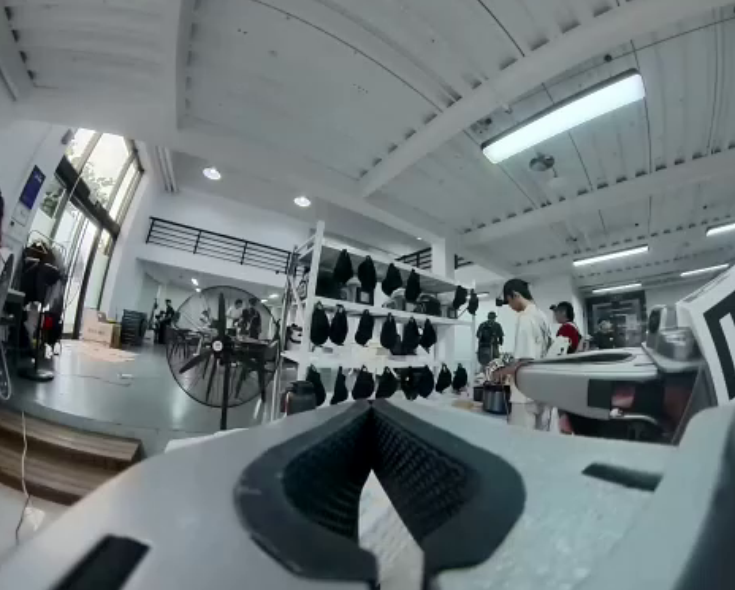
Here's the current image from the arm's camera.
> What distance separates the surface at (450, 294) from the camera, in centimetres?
273.9 cm
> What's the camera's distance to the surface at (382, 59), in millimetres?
1157 mm
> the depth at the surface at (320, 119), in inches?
67.7 in
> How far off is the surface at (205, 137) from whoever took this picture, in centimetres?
164.6 cm
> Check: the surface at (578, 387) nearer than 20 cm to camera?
yes
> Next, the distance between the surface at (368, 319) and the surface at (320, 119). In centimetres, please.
171.7 cm
